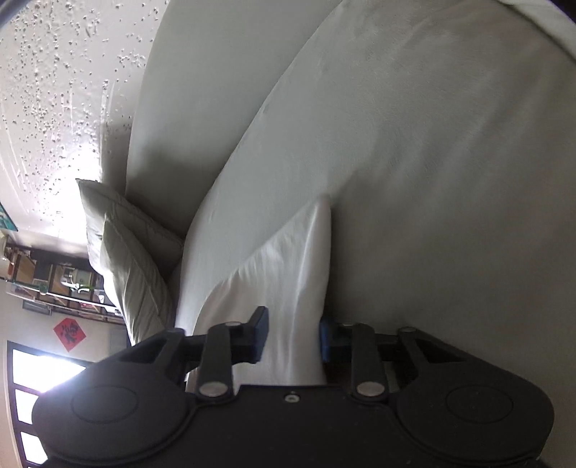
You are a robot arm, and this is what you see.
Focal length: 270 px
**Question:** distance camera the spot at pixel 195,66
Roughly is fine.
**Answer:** 0.36 meters

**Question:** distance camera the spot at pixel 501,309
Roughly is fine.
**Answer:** 0.07 meters

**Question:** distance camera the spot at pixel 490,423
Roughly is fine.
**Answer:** 0.04 meters

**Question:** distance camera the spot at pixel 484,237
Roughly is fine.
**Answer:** 0.08 meters

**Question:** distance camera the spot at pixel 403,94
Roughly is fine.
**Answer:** 0.13 meters

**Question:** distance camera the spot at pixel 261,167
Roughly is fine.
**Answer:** 0.30 meters

